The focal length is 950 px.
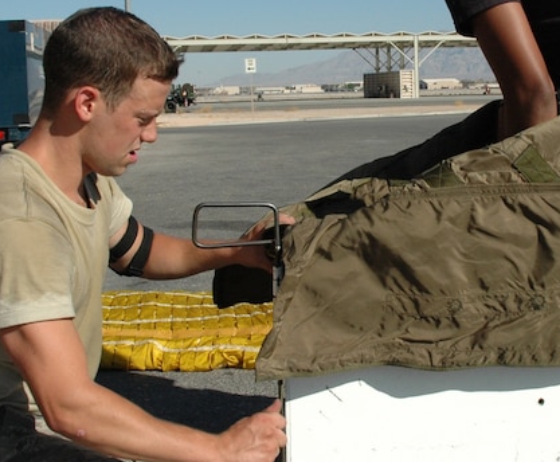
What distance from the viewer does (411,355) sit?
2051 millimetres

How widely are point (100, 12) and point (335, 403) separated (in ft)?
3.59

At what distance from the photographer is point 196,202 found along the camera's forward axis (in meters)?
10.4

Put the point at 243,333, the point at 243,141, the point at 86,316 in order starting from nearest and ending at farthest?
the point at 86,316 < the point at 243,333 < the point at 243,141

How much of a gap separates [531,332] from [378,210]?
428 millimetres

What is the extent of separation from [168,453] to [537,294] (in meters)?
0.89

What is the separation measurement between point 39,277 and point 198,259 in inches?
32.9

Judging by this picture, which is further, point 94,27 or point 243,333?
point 243,333

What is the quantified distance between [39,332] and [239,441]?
0.50 meters

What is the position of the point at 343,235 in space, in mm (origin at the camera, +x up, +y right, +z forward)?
(-10, 140, 2099)

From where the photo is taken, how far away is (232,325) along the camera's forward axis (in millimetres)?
4672

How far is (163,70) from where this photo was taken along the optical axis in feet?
7.80

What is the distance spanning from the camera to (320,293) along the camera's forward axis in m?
2.10

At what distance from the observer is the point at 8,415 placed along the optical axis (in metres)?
2.46

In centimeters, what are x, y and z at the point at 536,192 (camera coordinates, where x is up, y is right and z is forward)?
(8, 56, 205)

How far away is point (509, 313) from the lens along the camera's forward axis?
207 centimetres

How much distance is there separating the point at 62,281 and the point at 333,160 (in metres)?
13.1

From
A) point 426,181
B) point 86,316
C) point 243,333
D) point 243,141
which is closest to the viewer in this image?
point 426,181

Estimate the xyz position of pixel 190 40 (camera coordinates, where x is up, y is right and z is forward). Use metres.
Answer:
(14.15, -6.67, 71.33)

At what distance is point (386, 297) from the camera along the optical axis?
82.5 inches

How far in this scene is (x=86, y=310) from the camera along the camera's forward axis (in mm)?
2515

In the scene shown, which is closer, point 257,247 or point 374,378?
point 374,378
